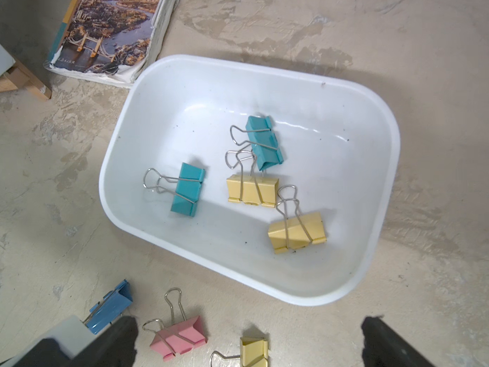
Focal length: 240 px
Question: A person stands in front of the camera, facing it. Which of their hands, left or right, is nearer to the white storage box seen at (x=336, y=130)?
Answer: left

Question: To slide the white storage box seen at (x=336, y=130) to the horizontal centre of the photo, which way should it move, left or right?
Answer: left

